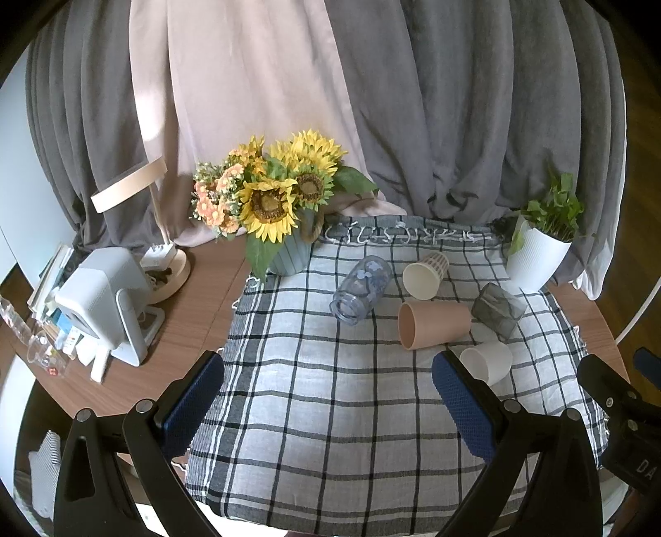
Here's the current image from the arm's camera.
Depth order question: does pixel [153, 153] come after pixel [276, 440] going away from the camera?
Yes
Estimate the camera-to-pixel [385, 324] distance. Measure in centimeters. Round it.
42 cm
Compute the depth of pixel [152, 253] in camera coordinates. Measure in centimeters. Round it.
53 cm
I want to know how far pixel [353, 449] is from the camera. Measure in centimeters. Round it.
27 cm
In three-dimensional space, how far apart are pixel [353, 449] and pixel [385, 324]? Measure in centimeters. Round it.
22 cm
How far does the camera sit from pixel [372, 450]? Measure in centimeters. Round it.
27 cm
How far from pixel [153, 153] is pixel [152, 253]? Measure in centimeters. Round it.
26 cm
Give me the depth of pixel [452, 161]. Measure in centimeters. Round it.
47 cm
